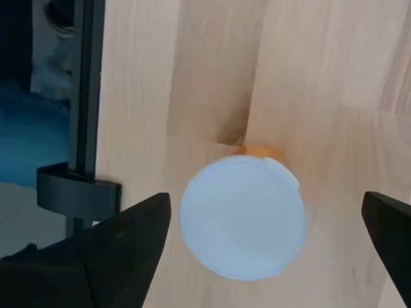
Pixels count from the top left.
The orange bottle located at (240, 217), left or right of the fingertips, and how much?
left 1.0 cm
